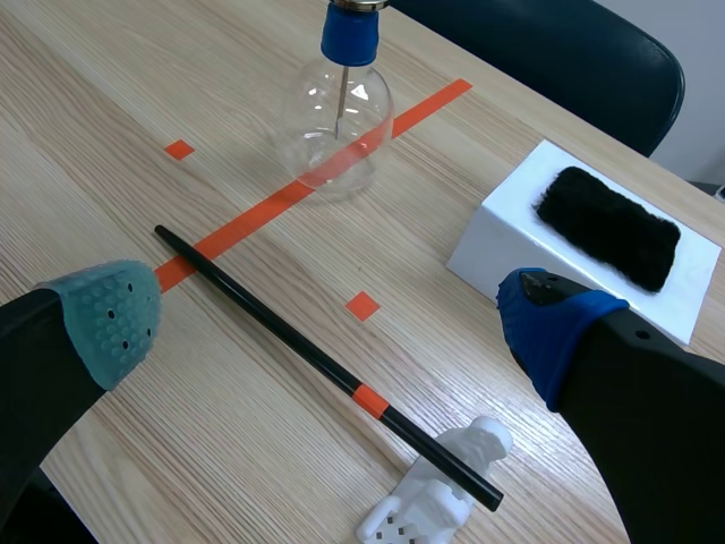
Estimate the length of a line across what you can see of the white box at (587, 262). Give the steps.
Actual size ≈ 15.1 cm
Endpoints: (485, 199), (693, 327)
Size in the image = √((693 - 485)² + (327 - 199)²) = 244 px
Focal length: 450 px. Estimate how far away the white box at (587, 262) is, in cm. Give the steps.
Depth = focal length · actual size / size in the image = 450 · 15.1 / 244 = 27.8 cm
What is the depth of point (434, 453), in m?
0.247
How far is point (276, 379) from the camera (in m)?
0.286
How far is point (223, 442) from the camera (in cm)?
25.8
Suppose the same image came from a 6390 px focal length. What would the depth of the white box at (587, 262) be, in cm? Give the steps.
Depth = focal length · actual size / size in the image = 6390 · 15.1 / 244 = 395.4 cm
